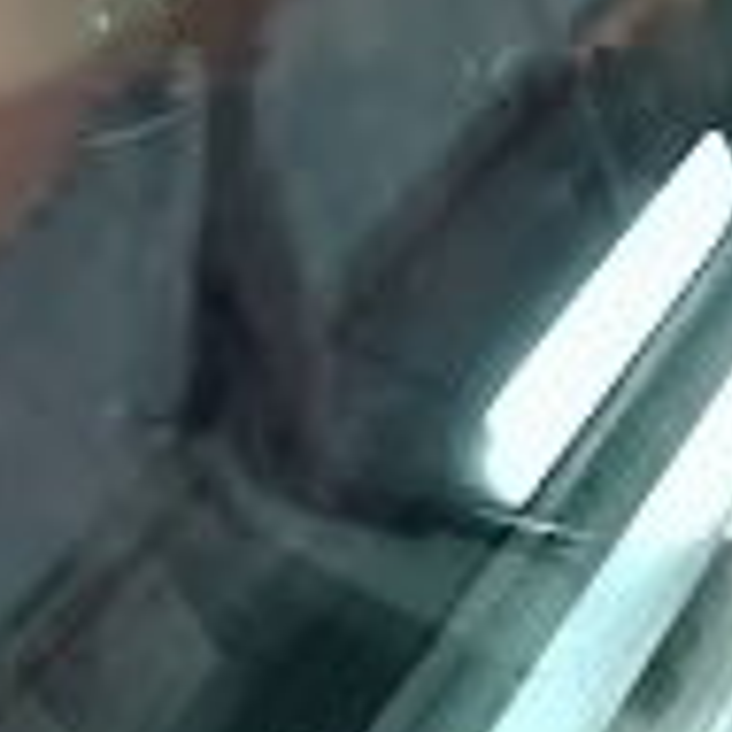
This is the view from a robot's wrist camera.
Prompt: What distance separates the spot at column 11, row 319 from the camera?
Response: 453 millimeters

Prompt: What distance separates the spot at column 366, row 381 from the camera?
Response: 554 millimeters

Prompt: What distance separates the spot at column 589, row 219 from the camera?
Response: 643 millimeters

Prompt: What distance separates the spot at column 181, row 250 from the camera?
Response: 497 millimeters

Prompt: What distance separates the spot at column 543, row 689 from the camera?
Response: 592 millimeters

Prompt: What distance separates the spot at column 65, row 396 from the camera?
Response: 466 millimeters

